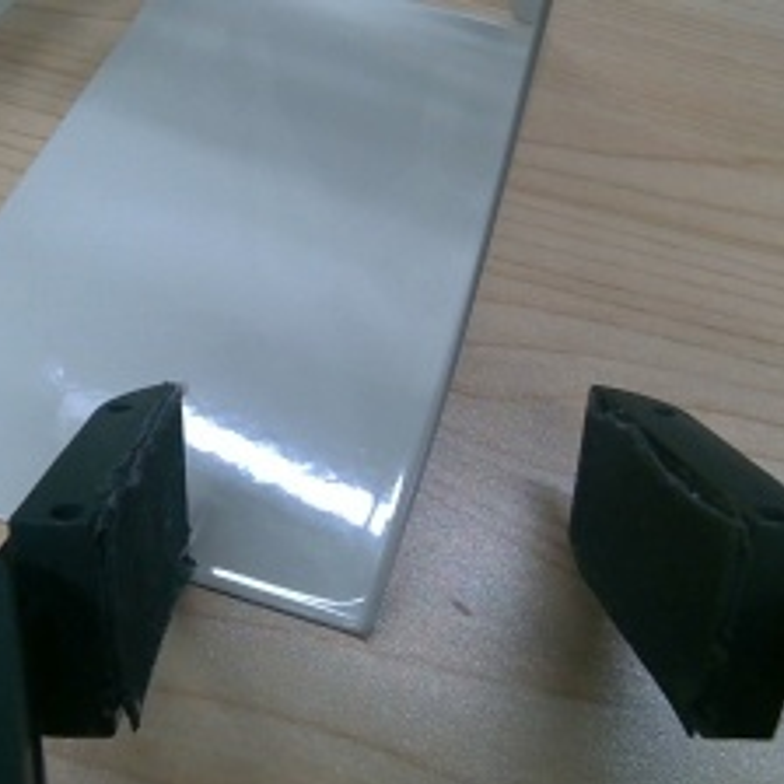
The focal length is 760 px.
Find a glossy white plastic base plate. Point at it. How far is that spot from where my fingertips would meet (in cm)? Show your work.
Where the fingertips would meet: pixel (380, 463), depth ≈ 11.2 cm
Glossy white plastic base plate: pixel (232, 246), depth ≈ 13.4 cm
Forward = object depth − fingertip depth = 13.4 − 11.2 = 2.2 cm
Right of the fingertips ≈ -2.4 cm
Down from the fingertips ≈ -3.7 cm
Straight-line distance = √(forward² + right² + down²) = √(2.2² + (-2.4)² + (-3.7)²) = 4.9 cm
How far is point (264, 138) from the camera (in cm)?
14.7
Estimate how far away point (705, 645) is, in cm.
6.9
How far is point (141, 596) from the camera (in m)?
0.07
